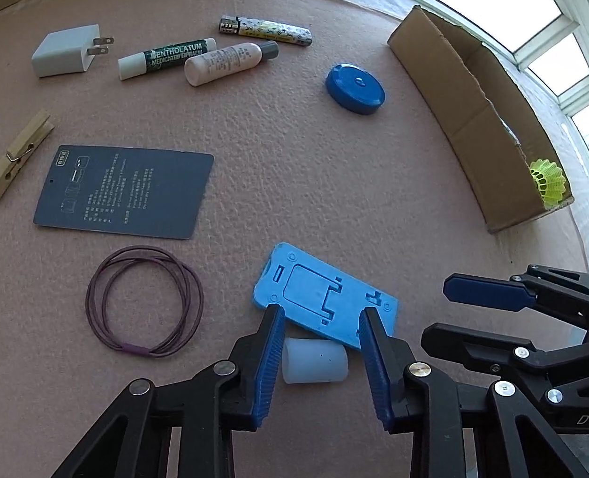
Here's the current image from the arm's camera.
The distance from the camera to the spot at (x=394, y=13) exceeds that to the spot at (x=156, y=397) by 27.2cm.
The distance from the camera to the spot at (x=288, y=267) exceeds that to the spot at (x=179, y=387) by 6.6cm.
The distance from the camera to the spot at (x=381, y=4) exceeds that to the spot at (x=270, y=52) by 16.0cm.
